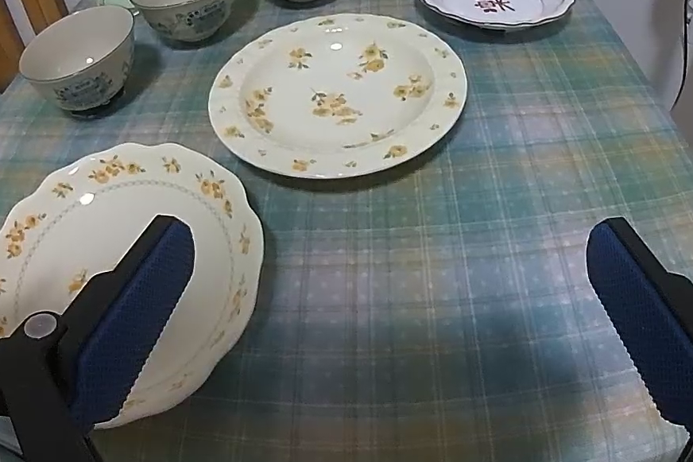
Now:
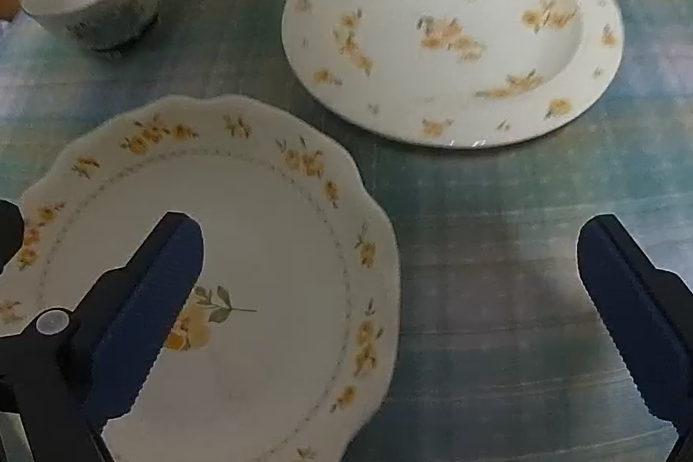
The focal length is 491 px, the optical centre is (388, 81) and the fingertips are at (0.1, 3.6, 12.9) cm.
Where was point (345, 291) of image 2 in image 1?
[230, 270]
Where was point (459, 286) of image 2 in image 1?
[318, 279]
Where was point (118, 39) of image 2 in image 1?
[91, 104]
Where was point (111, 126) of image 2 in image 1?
[82, 163]
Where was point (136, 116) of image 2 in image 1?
[101, 156]
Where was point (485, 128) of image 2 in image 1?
[337, 165]
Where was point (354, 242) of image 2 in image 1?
[238, 238]
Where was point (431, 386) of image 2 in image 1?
[289, 347]
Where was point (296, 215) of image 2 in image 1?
[204, 223]
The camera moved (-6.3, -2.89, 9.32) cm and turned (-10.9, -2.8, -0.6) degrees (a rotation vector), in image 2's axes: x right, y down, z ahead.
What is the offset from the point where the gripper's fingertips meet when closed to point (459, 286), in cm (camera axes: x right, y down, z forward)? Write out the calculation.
Match in image 1: (318, 279)
Lens distortion: too large to triangulate
Depth ≈ 21.0 cm
Right of the camera ≈ 3.2 cm
Down from the camera ≈ 9.4 cm
Offset = (right, down, depth) - fingertips = (3.2, 9.4, 21.0) - (0.1, 3.6, 12.9) = (3.1, 5.8, 8.1) cm
Between the fingers? no
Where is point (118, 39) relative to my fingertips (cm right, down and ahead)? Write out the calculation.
Match in image 1: (91, 104)
Lens distortion: too large to triangulate
Depth ≈ 30.5 cm
Right of the camera ≈ -18.9 cm
Down from the camera ≈ -3.0 cm
Offset = (right, down, depth) - fingertips = (-18.9, -3.0, 30.5) - (0.1, 3.6, 12.9) = (-19.0, -6.6, 17.6) cm
Between the fingers? no
